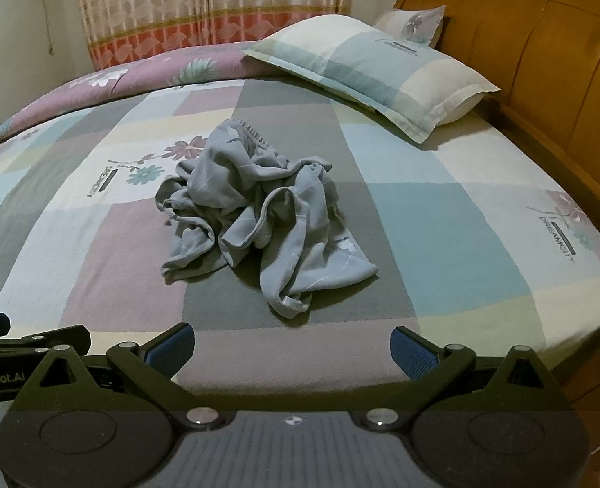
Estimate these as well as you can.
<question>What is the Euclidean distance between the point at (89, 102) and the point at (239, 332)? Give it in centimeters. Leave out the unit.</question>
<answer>118.1</answer>
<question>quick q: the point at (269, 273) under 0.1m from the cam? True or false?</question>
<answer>false</answer>
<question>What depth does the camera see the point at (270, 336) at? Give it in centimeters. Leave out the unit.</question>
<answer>28.3</answer>
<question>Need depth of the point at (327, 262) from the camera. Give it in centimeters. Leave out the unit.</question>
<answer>33.2</answer>
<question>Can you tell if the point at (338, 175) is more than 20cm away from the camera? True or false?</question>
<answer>true</answer>
